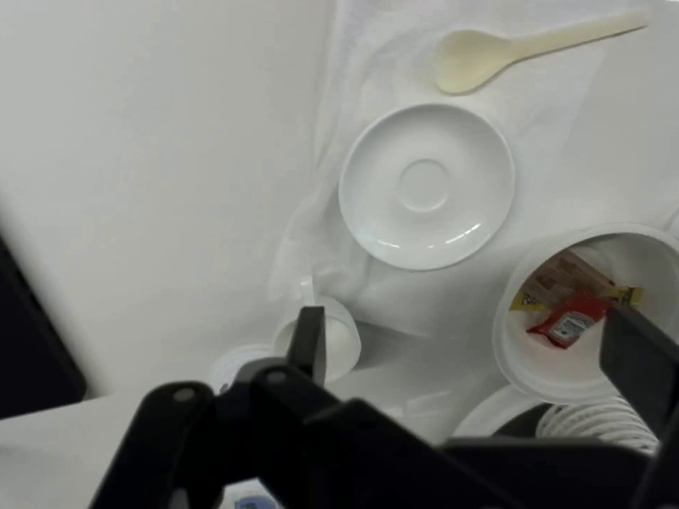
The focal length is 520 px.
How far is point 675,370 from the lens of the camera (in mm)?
121

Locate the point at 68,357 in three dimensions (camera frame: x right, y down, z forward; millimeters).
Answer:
(-211, 80, 416)

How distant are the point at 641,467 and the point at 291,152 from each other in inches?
11.71

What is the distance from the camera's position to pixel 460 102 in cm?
33.5

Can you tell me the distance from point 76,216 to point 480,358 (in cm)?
32.7

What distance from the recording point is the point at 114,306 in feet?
1.32

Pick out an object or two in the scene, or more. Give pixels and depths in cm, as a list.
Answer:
- plate (426,186): 35.6 cm
- packets (577,319): 38.7 cm
- spoon (509,52): 32.1 cm

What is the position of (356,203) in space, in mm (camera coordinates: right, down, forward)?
(12, -35, 356)

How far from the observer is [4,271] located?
372mm

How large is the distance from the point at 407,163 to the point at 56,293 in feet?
0.90

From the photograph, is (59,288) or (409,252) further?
(59,288)

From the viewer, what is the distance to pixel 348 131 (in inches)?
13.53

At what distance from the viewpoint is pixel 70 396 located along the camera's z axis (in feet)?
1.38

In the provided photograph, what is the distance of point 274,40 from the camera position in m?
0.32

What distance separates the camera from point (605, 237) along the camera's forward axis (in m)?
0.36

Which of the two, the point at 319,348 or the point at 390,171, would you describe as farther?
the point at 390,171

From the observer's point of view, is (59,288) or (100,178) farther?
(59,288)

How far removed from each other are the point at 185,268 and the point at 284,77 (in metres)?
0.16
